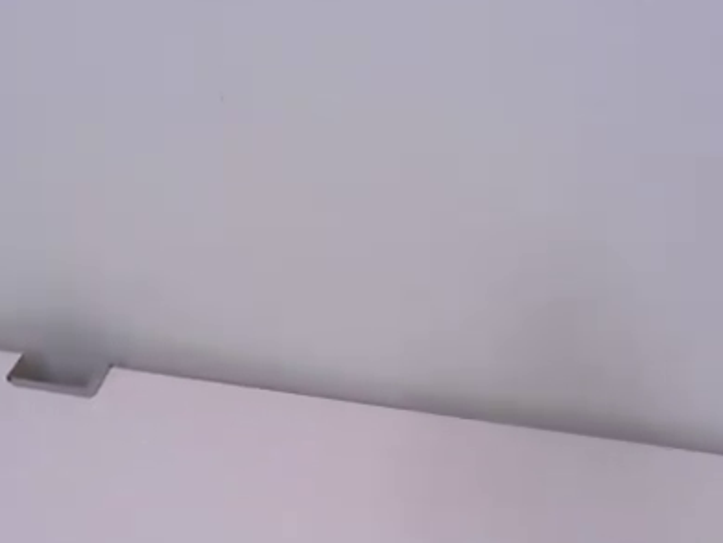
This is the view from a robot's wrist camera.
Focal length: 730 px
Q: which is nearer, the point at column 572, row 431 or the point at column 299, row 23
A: The point at column 299, row 23 is nearer.
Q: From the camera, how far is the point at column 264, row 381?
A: The camera is 20.5 inches from the point at column 264, row 381.
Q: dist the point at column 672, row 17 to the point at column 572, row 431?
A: Roughly 11.0 inches.
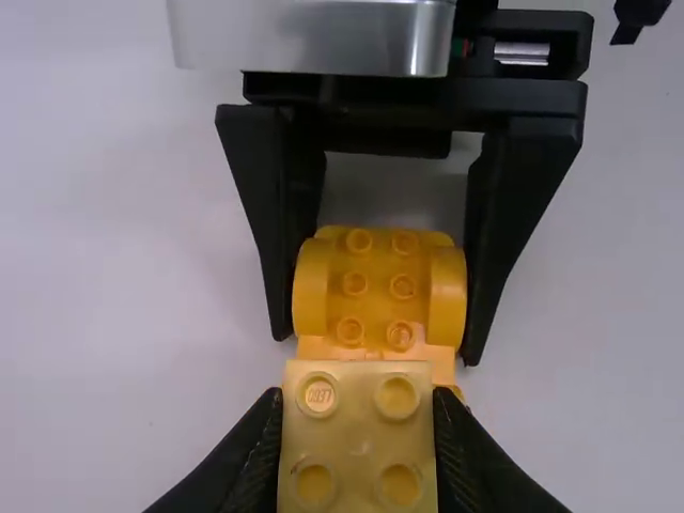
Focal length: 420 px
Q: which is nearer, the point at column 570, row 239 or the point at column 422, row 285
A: The point at column 422, row 285 is nearer.
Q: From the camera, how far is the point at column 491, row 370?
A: The camera is 5.9 inches from the point at column 491, row 370.
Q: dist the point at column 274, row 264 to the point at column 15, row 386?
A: Roughly 4.5 inches.
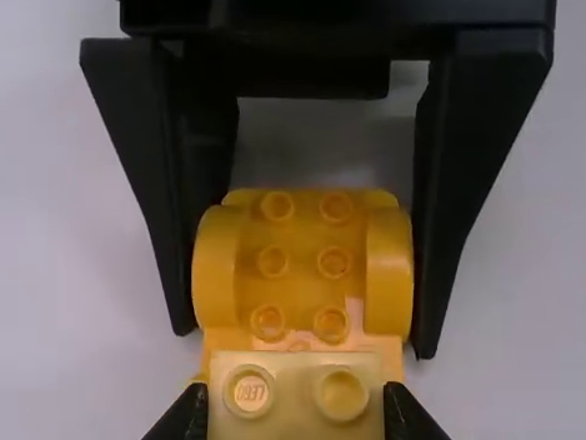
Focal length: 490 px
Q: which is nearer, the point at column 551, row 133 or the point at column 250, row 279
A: The point at column 250, row 279 is nearer.
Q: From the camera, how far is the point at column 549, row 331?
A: The camera is 5.4 inches from the point at column 549, row 331.
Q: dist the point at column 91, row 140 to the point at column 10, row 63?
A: Roughly 2.3 inches.
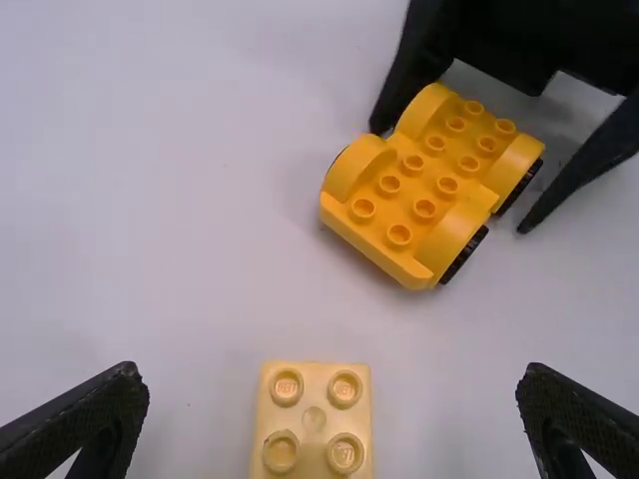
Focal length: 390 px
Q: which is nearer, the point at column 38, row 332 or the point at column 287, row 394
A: The point at column 287, row 394 is nearer.
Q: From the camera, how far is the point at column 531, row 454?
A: The camera is 4.9 inches from the point at column 531, row 454.
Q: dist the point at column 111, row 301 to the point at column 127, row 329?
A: Roughly 0.5 inches.
